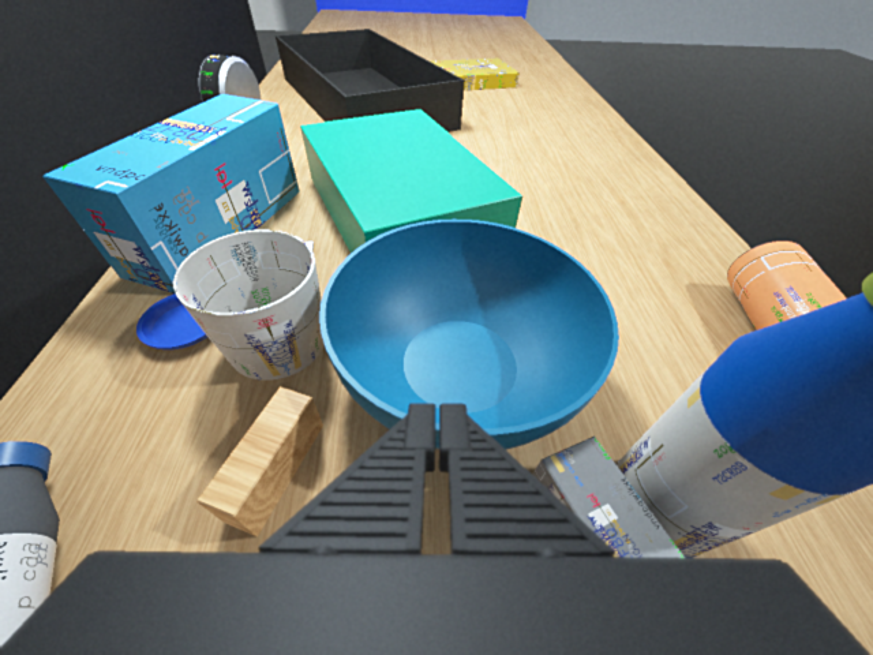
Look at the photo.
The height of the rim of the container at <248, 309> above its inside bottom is 67 mm.
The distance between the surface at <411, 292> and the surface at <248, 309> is 124 mm.
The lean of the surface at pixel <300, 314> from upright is 4 deg.
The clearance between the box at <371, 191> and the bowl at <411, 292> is 10 mm.
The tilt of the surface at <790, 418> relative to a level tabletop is 67 deg.
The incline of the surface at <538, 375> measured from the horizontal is 32 deg.
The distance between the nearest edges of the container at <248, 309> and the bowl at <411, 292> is 10 mm.
